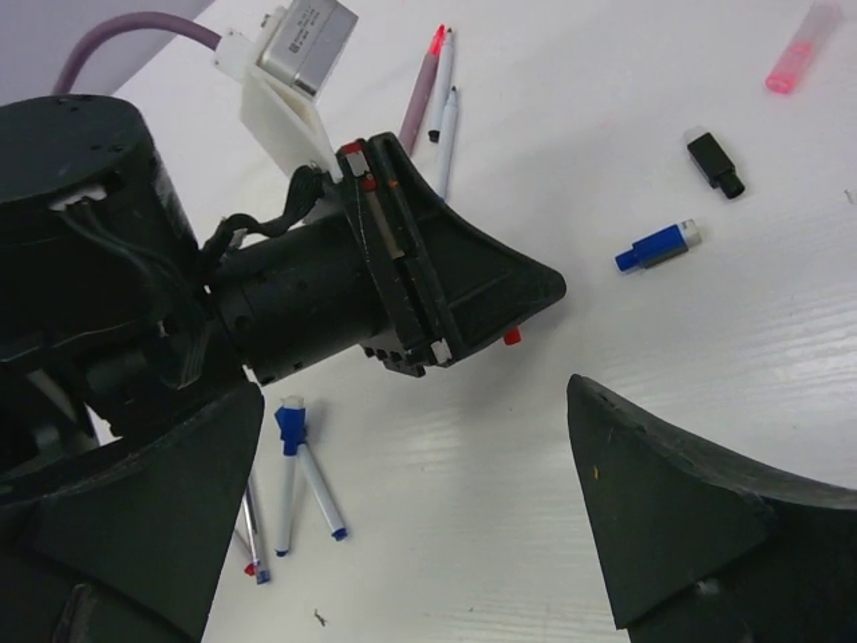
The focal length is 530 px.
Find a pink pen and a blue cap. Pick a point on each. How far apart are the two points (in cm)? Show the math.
Pink pen: pixel (778, 81), depth ≈ 25.1 cm
Blue cap: pixel (289, 415), depth ≈ 36.1 cm
Offset in the image plane ≈ 31.9 cm
Depth offset = 36.1 - 25.1 = 11.0 cm
Distance = √(offset in the image plane² + depth offset²) = √(31.9² + 11.0²) = 33.7 cm
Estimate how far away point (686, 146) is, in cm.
27.1
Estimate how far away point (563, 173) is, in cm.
30.7
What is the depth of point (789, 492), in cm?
7.0
